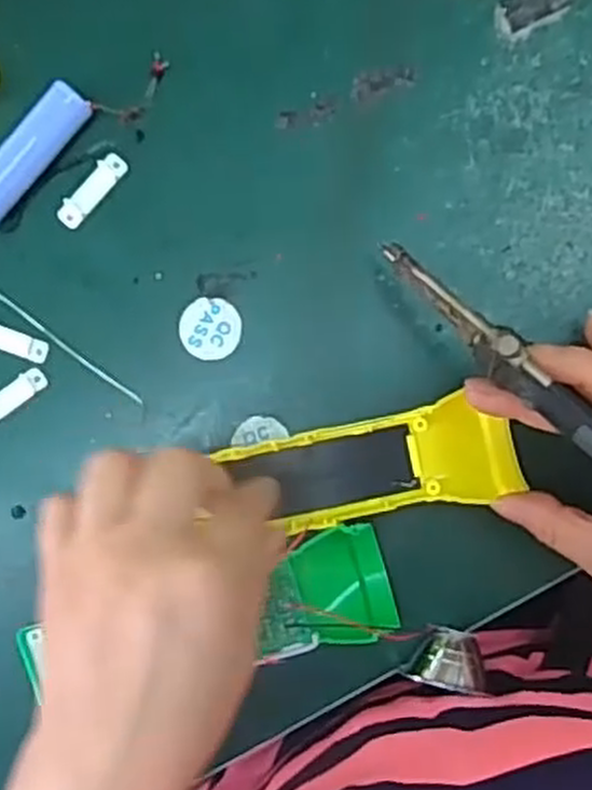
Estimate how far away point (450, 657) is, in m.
0.382
